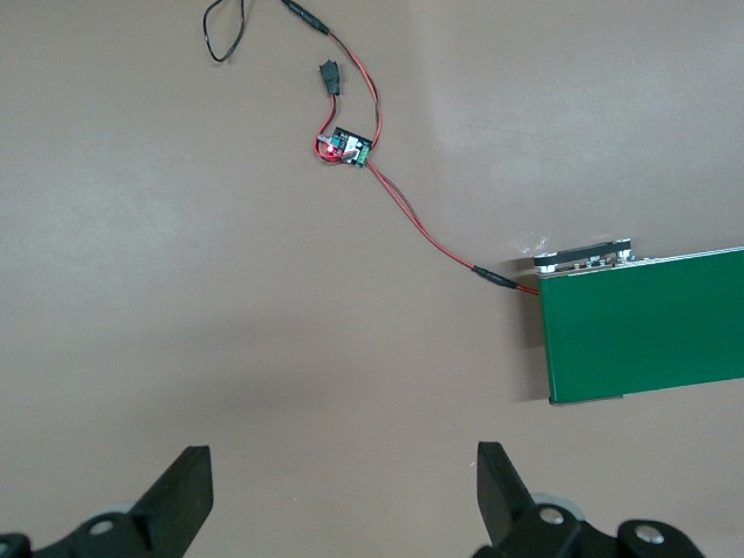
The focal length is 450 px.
- the small circuit board seen at x=352, y=148 width estimate: 3.5 cm
- the small circuit board seen at x=352, y=148 actual length: 5.1 cm
- camera-to-small circuit board seen at x=352, y=148 distance: 54.6 cm
